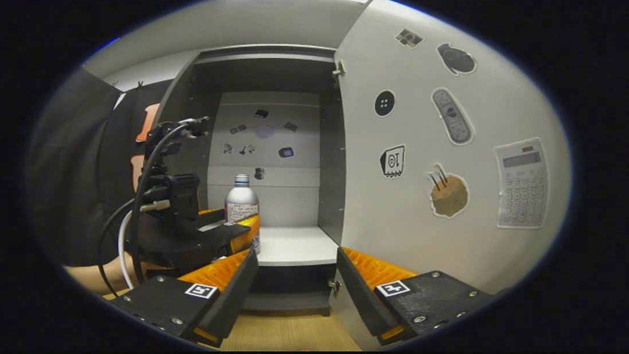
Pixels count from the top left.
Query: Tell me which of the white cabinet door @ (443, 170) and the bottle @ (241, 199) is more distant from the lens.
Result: The bottle.
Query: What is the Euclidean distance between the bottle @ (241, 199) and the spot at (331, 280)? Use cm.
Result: About 30.7cm.
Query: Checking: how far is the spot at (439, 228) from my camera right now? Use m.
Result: About 0.118m.
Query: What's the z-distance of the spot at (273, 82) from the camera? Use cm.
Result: About 54.0cm.
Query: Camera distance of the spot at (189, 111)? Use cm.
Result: About 35.9cm.
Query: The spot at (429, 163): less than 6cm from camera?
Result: No.
